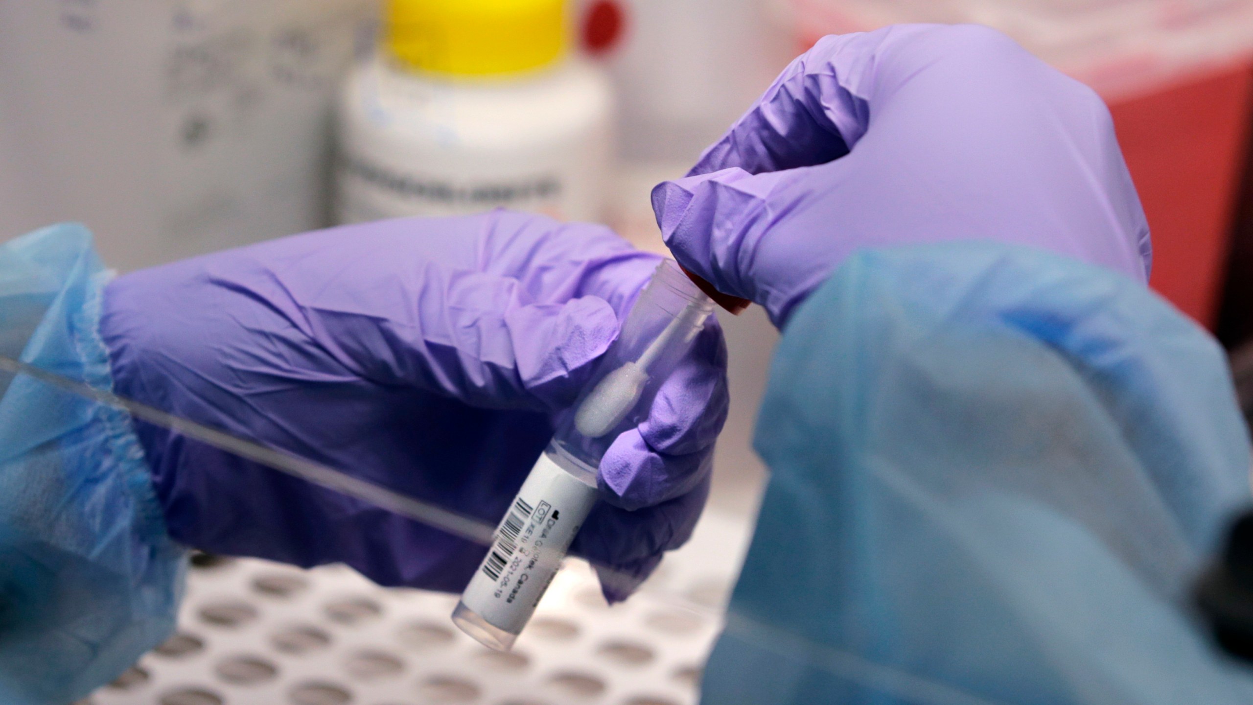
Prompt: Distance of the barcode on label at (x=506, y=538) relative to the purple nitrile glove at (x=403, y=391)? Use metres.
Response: I get 0.068 metres.

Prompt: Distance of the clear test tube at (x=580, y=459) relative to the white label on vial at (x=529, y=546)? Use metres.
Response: I get 0.027 metres.

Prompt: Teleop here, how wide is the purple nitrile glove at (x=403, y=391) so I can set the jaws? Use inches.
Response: Around 3.7 inches across.

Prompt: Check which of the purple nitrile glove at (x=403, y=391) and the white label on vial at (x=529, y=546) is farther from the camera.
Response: The purple nitrile glove, I'd say.

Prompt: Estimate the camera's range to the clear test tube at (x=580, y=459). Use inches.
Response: Depth: 14.4 inches.

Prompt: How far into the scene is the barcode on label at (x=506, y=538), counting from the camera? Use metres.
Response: It's roughly 0.354 metres from the lens.

